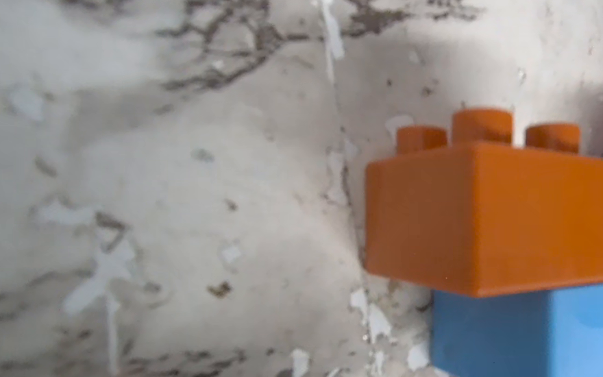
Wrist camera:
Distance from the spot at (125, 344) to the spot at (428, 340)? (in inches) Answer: 2
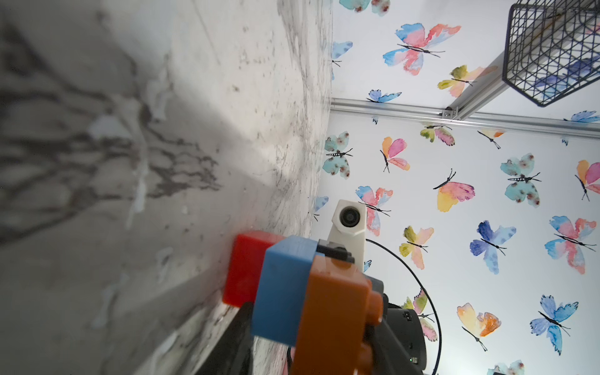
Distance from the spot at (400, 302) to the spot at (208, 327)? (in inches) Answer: 27
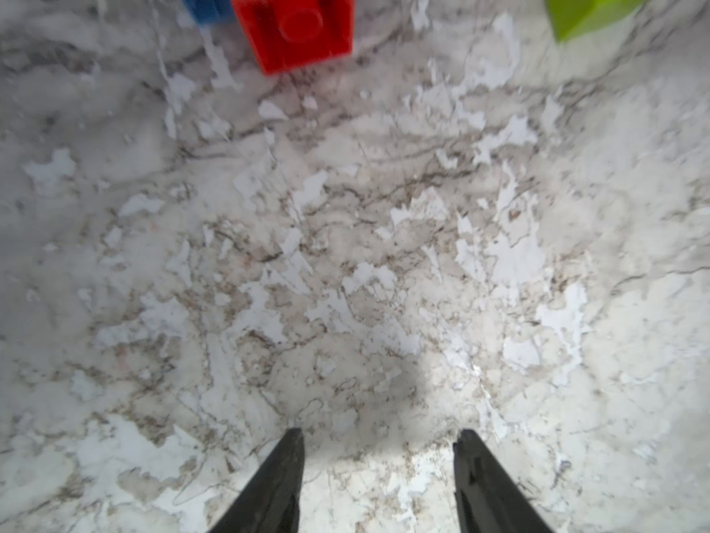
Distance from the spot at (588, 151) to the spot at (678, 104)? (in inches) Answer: 2
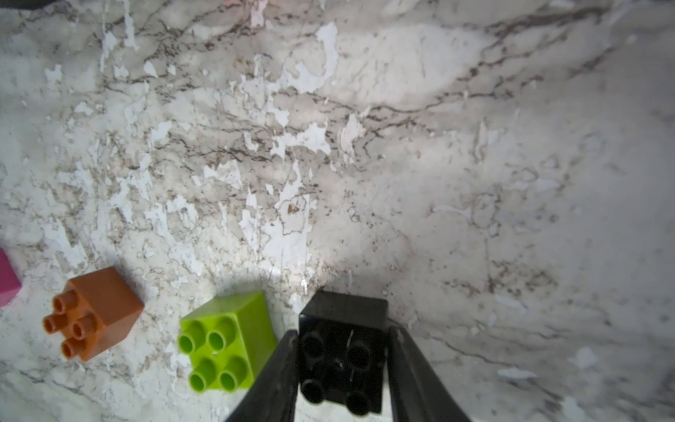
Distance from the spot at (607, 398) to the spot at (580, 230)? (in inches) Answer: 2
